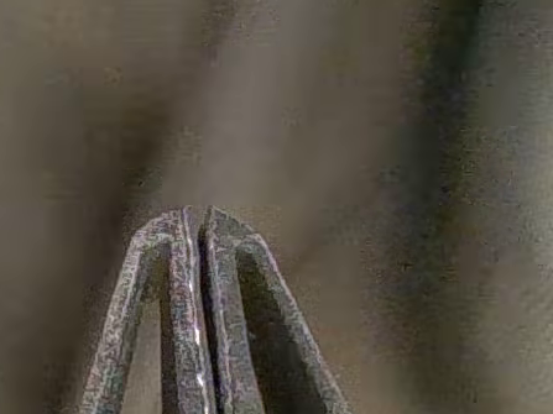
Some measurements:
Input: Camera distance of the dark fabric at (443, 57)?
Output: 6.7in
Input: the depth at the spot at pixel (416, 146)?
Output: 6.8in
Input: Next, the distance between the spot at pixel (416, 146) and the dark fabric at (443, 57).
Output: 0.7in
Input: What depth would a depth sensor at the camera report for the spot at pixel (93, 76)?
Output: 6.4in
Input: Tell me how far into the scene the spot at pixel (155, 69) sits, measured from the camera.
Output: 6.4in
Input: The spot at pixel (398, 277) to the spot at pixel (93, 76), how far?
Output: 3.0in
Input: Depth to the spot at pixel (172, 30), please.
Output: 6.4in
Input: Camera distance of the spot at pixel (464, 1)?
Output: 6.7in
